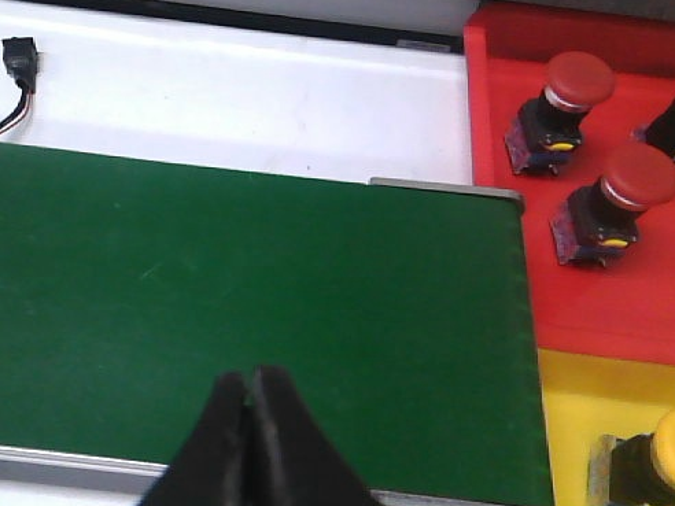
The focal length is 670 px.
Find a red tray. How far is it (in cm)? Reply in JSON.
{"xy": [629, 309], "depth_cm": 38.5}
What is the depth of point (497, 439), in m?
0.279
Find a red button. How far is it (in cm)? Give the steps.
Position in the image: (579, 77)
Endpoints: (548, 78), (613, 78)
Apparent span = 613 - 548 = 65 px
Physical span: about 3.5 cm
Distance from the camera = focal length * physical span / apparent span = 670 * 3.5 / 65 = 36.1 cm
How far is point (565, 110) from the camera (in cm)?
37.9
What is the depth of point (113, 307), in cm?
30.1
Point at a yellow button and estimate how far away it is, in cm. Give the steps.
Position in the image: (671, 440)
Endpoints: (671, 410), (671, 486)
Apparent span = 486 - 410 = 76 px
Physical span: about 3.0 cm
Distance from the camera = focal length * physical span / apparent span = 670 * 3.0 / 76 = 26.4 cm
